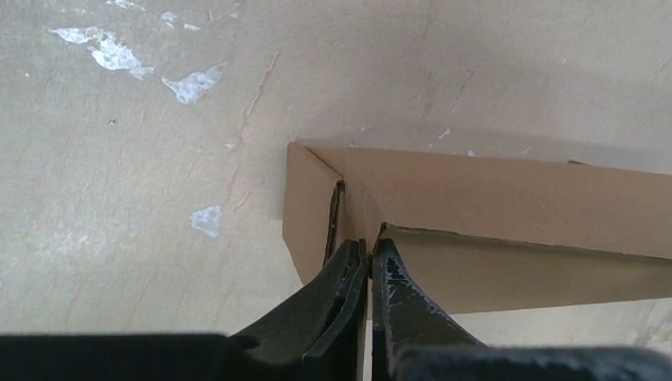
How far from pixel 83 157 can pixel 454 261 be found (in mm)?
181

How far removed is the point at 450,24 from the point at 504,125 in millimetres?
68

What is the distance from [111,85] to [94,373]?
0.231 metres

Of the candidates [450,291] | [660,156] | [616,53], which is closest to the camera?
[450,291]

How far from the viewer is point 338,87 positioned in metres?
0.256

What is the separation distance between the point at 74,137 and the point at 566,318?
1.049 feet

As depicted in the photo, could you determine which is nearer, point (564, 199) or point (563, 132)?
point (564, 199)

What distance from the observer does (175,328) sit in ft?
0.913

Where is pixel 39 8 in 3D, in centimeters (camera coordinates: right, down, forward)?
(-12.9, -8.0, 22.5)

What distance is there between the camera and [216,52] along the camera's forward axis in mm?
241

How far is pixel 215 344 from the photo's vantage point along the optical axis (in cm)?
3.4

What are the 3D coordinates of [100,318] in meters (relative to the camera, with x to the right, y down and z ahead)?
(-0.121, 0.066, 0.269)

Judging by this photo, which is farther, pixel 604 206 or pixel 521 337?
pixel 521 337

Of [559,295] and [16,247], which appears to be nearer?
[559,295]

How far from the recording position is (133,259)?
0.263 metres

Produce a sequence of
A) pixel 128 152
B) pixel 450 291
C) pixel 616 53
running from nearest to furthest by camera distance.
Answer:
pixel 450 291, pixel 128 152, pixel 616 53

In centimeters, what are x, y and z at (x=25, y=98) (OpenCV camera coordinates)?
(-13.9, -4.2, 23.4)

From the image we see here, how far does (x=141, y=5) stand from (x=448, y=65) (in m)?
0.157

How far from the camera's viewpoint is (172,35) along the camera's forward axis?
236 millimetres

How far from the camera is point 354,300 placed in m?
0.096

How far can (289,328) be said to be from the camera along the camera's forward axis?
0.081 m

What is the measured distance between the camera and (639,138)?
297 millimetres

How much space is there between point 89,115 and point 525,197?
20.3 centimetres
